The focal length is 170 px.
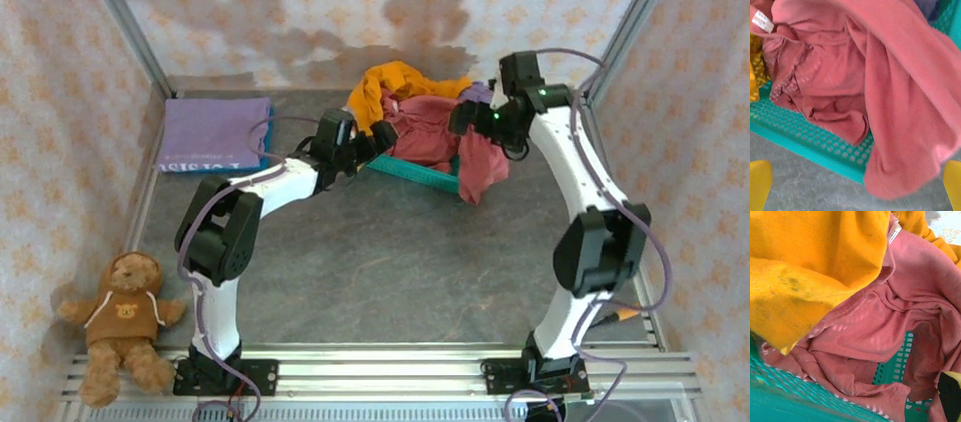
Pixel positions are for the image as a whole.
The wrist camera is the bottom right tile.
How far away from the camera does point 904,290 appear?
22.7cm

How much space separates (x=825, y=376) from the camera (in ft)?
0.56

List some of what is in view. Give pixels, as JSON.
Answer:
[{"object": "mustard t-shirt", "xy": [791, 263]}]

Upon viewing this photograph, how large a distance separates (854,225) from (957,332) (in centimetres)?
19.3

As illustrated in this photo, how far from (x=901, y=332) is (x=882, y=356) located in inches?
1.64

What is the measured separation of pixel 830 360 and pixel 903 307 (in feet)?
0.41

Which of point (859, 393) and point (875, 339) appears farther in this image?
point (875, 339)

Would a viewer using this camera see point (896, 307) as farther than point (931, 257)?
Yes

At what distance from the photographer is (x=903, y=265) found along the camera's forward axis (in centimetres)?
19.6

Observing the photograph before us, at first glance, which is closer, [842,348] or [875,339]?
[842,348]

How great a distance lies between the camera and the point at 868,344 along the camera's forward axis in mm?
209

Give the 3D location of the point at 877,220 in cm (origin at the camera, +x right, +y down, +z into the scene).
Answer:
(1.3, -5.4, 9.8)

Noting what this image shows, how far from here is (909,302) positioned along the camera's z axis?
0.24 metres

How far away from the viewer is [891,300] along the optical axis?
22.6cm

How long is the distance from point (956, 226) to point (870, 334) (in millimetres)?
341

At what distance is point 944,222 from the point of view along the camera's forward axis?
37.2cm

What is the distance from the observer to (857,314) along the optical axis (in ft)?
0.64

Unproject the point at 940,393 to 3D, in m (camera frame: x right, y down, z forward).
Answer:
(0.045, 0.040, 0.091)
